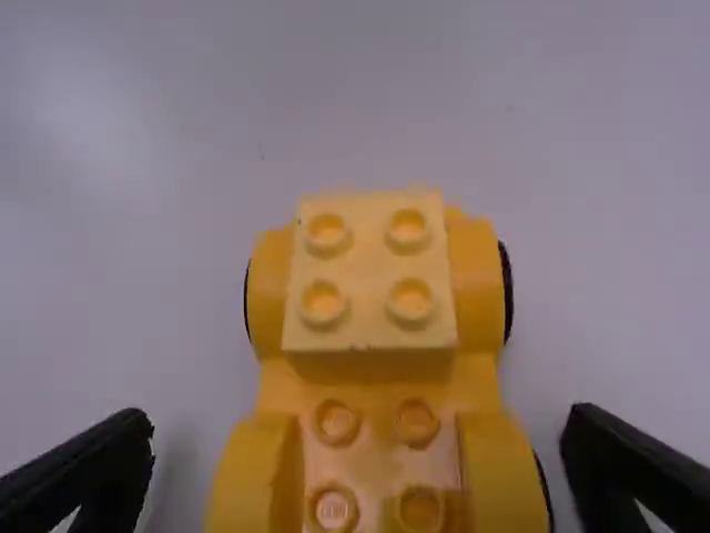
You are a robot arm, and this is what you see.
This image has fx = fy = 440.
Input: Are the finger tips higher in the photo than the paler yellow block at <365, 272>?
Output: No.
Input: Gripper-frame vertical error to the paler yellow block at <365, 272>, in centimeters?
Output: It's 3.5 cm up in the gripper's frame.
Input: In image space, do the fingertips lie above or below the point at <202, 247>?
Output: The fingertips appear below the point at <202, 247> in the picture.
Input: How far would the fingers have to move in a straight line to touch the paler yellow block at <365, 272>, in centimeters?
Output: That's about 3.6 cm.
